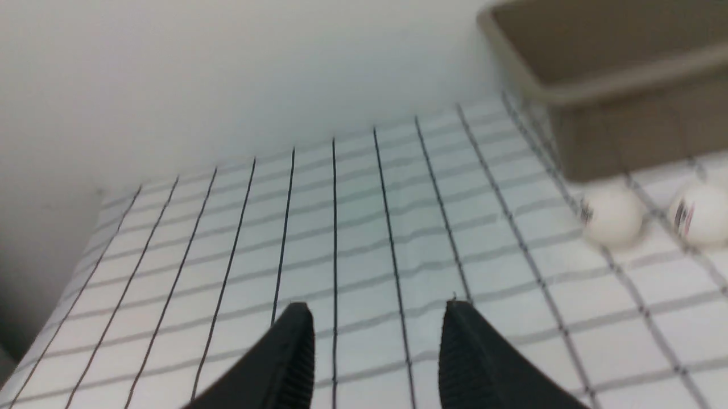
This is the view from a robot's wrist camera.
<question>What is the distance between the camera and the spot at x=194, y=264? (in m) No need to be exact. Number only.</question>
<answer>0.48</answer>
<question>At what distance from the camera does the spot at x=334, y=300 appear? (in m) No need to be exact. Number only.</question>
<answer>0.40</answer>
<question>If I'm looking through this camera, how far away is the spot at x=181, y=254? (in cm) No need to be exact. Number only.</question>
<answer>51</answer>
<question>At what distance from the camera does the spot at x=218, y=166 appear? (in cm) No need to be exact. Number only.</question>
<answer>62</answer>
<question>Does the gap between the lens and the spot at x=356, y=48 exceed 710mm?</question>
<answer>no</answer>
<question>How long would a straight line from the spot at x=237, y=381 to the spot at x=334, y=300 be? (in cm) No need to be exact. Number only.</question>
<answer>32</answer>
